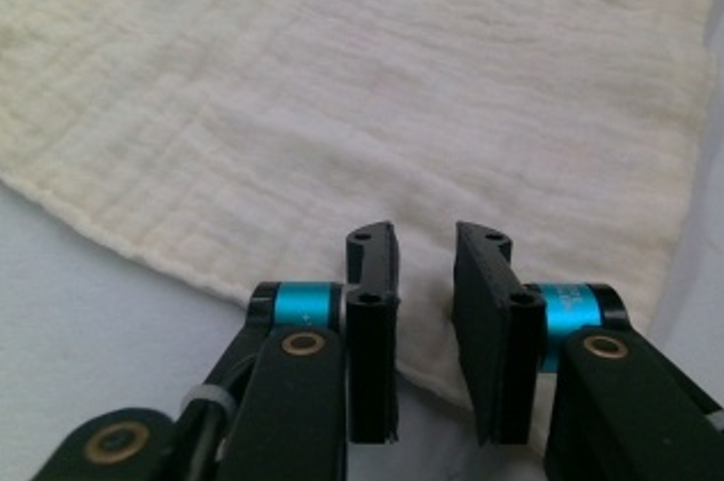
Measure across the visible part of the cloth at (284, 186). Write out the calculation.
Actual size ≈ 17.5 cm
Endpoints: (12, 186), (688, 186)
Apparent size = 688 - 12 = 676 px
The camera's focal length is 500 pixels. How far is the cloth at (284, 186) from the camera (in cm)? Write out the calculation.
Distance from the camera = focal length × actual size / apparent size = 500 × 17.5 / 676 = 12.9 cm
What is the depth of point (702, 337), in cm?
10.8
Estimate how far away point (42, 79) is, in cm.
14.6
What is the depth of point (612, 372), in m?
0.063
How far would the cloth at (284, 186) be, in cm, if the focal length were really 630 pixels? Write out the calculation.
Distance from the camera = focal length × actual size / apparent size = 630 × 17.5 / 676 = 16.3 cm
